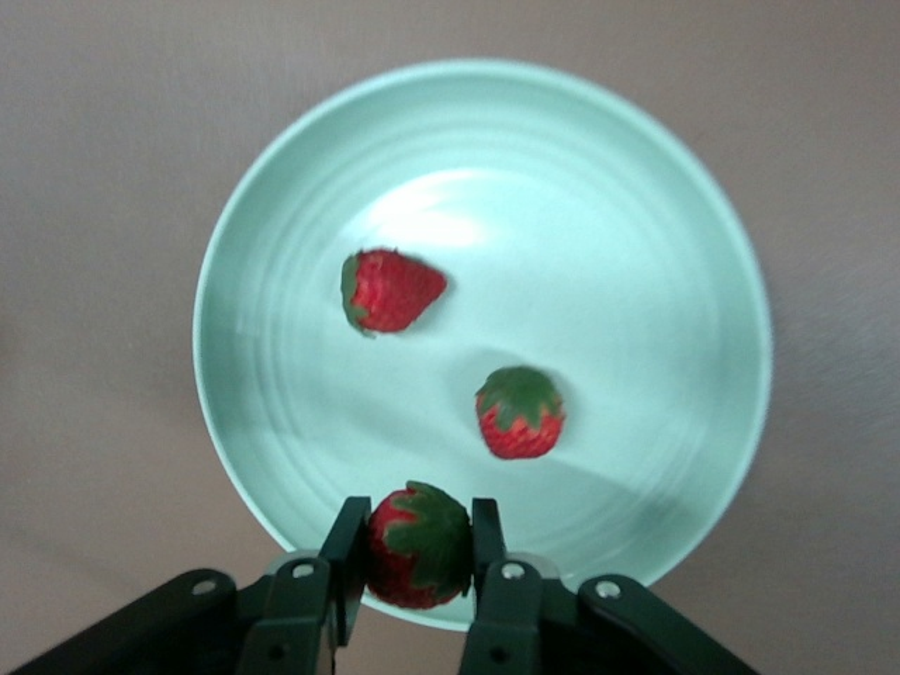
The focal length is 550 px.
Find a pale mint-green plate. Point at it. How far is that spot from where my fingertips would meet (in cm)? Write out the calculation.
Where the fingertips would meet: pixel (420, 549), depth ≈ 16.4 cm
Pale mint-green plate: pixel (592, 249), depth ≈ 19.2 cm
Ahead = object depth - fingertip depth = 19.2 - 16.4 = 2.8 cm
Right of the fingertips ≈ 5.9 cm
Down from the fingertips ≈ -9.5 cm
Distance = √(ahead² + right² + down²) = √(2.8² + 5.9² + (-9.5)²) = 11.5 cm
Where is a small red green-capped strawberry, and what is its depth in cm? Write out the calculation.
Location: (419, 530)
Edge pixels: (419, 483), (419, 608)
Size in pixels = 608 - 483 = 125 px
Actual size ≈ 3.2 cm
Distance = focal length × actual size / size in pixels = 550 × 3.2 / 125 = 14.1 cm
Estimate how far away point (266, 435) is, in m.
0.22
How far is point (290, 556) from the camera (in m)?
0.12
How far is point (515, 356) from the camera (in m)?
0.20
